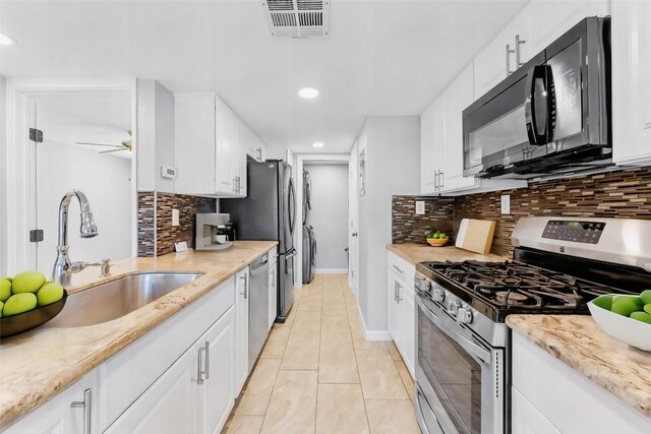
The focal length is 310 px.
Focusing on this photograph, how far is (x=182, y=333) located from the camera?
1.20m

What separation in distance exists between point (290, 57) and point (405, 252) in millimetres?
1580

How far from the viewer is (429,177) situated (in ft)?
8.75

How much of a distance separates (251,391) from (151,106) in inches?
83.7

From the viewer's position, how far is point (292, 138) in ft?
13.3

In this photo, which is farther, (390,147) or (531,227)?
(390,147)

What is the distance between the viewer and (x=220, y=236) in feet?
9.12

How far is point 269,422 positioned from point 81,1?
2.34m

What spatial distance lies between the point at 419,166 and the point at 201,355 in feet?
7.99

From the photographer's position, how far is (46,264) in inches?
156

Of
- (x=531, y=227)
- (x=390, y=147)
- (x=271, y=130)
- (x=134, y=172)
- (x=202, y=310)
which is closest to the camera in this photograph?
(x=202, y=310)

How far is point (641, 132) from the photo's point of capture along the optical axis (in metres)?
0.86

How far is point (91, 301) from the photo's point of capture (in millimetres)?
1420

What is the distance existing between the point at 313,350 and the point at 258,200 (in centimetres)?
161

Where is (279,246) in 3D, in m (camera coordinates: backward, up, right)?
(-3.40, -0.32, -0.50)

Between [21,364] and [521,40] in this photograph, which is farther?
[521,40]

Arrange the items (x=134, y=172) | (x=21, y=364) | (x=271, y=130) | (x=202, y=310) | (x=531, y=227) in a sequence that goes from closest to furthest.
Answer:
1. (x=21, y=364)
2. (x=202, y=310)
3. (x=531, y=227)
4. (x=134, y=172)
5. (x=271, y=130)

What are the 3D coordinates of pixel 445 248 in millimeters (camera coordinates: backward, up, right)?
(-2689, -271, 1026)

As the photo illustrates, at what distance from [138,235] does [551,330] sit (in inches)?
94.1

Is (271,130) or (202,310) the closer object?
(202,310)

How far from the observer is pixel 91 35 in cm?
168

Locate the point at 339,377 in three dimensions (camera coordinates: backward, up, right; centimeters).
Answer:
(-229, -117, 10)

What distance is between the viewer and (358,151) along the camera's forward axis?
3854 mm
